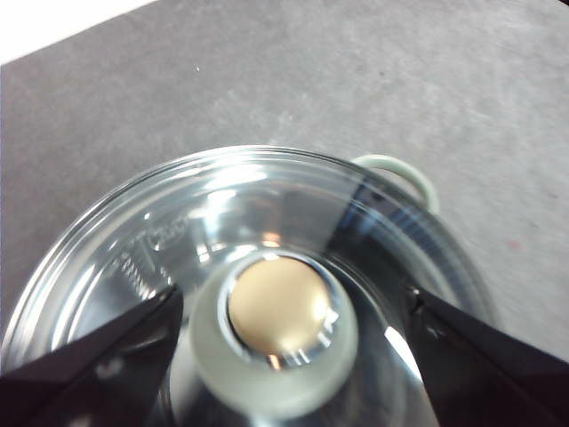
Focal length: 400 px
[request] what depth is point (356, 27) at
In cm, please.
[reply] About 57.0 cm.
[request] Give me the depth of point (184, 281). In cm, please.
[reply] About 26.2 cm.
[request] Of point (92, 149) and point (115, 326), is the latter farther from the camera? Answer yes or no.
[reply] No.
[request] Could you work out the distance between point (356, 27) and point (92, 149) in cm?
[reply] About 38.8 cm.
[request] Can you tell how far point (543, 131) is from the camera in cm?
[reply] About 49.6 cm.
